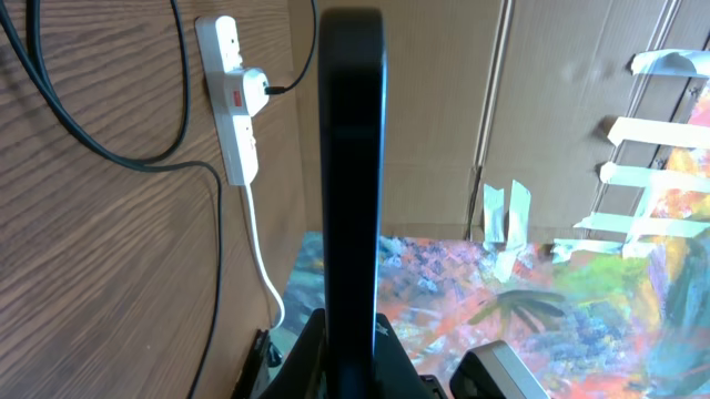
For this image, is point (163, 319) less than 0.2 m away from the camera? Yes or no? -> no
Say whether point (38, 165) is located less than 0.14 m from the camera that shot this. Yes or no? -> no
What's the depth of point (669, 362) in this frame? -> Estimated at 1.137 m.
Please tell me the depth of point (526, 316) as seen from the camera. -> Around 1.110 m.
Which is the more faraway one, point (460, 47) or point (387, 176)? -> Point (387, 176) sits farther back.
